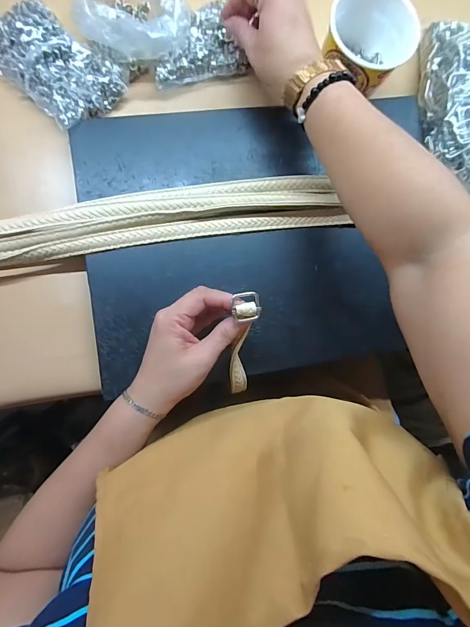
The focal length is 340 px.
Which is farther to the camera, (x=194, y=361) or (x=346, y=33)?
(x=346, y=33)

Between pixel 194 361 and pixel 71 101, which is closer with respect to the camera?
pixel 194 361

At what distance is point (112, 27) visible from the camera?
0.348 m

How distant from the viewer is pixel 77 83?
1.196 ft

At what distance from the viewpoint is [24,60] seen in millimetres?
351

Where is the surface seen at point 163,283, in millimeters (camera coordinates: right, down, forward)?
(-77, -32, 367)

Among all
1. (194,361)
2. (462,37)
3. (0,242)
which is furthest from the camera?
(462,37)

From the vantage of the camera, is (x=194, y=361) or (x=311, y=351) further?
(x=311, y=351)

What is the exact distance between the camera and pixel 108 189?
36.3cm

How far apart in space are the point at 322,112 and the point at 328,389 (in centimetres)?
37.3

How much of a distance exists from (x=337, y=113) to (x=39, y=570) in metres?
0.451

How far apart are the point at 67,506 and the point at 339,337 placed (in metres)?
0.304

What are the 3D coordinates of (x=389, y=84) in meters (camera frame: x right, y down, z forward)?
(0.208, -0.309, 0.459)

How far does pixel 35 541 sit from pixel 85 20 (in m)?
0.500

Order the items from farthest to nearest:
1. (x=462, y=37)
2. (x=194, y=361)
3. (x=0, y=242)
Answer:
(x=462, y=37) > (x=0, y=242) > (x=194, y=361)

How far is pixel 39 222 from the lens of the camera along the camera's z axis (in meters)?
0.343

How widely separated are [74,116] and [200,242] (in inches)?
7.40

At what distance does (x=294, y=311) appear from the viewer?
376mm

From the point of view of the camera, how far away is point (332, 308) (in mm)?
376

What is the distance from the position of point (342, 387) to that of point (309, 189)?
0.295 m

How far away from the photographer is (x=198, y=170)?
377 millimetres

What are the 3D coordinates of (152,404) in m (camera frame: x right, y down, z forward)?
(-0.073, 0.081, 0.298)

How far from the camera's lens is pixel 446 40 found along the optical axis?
1.306ft
